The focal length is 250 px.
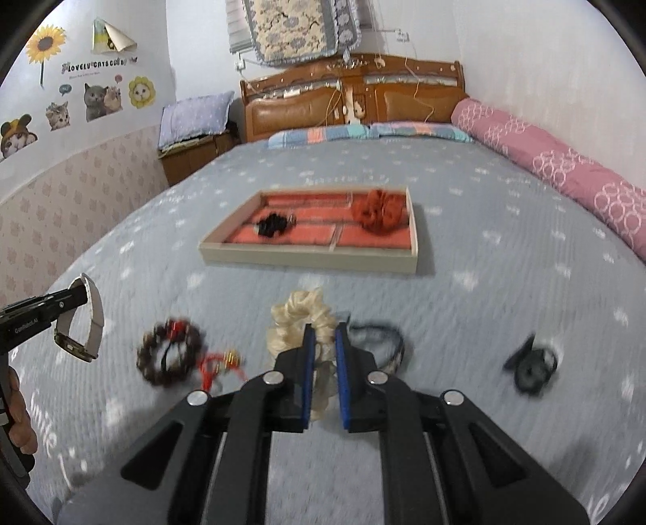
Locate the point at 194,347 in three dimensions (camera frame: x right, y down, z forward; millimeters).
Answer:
(-140, 89, 233)

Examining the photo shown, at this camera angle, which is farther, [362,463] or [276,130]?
[276,130]

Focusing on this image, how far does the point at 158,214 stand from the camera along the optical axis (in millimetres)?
663

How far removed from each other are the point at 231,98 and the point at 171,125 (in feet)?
1.804

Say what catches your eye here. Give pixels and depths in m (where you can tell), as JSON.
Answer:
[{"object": "bolster", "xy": [565, 170]}, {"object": "rust-red scrunchie", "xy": [378, 212], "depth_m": 0.387}, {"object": "cream scrunchie", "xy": [299, 319], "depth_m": 0.125}, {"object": "tray", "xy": [307, 255], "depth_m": 0.320}, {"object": "bedspread", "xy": [464, 226], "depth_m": 0.387}]

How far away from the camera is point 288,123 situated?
163.6 centimetres

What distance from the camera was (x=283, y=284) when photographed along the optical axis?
320 mm

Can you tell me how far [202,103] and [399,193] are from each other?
6.302 ft

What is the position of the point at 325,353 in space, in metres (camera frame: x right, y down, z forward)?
(0.001, 0.041, 0.112)

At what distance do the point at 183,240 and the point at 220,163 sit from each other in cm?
93.3

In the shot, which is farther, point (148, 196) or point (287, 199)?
point (148, 196)

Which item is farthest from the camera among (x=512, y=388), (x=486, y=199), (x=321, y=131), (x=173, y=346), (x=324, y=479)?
(x=321, y=131)

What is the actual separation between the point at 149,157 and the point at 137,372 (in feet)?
6.663

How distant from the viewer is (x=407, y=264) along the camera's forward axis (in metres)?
0.292

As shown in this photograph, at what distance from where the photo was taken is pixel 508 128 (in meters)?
0.879

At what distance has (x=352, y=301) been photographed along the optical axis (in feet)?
0.918

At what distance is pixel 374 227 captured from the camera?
1.284ft

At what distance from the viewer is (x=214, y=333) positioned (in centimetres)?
26.0
